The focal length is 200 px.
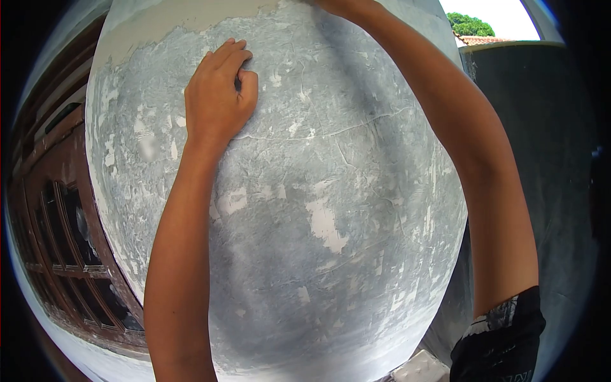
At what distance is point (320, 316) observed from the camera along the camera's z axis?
371 millimetres

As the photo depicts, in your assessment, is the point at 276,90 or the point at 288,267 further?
the point at 288,267

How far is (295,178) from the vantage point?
285 mm

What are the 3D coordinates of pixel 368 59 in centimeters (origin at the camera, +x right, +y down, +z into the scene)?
(11.0, -23.7, 26.7)

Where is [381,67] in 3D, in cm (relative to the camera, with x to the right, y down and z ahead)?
(13.8, -23.1, 27.7)

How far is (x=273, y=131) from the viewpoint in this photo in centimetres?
25.9

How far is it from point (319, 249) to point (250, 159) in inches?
7.32

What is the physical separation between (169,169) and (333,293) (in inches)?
14.59

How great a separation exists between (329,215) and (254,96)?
21.2 centimetres

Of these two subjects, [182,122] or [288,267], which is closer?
[182,122]

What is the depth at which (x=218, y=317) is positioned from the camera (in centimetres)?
30.2

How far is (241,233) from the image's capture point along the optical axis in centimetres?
28.2

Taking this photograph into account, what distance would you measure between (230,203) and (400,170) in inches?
11.86

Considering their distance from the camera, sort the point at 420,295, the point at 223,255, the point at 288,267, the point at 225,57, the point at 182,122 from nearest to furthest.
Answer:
the point at 225,57, the point at 182,122, the point at 223,255, the point at 288,267, the point at 420,295

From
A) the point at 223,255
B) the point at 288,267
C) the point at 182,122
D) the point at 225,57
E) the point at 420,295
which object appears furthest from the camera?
the point at 420,295

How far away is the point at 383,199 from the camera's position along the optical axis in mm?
341

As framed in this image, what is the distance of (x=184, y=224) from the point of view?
159 millimetres

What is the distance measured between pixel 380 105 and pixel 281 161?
0.644 feet

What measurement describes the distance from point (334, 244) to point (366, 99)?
253 millimetres

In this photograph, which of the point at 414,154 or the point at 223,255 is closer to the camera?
the point at 223,255

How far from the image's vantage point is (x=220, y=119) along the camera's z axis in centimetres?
19.2

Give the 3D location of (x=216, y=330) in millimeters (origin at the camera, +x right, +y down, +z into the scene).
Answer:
(-188, 287, 310)

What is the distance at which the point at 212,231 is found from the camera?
26.7 cm
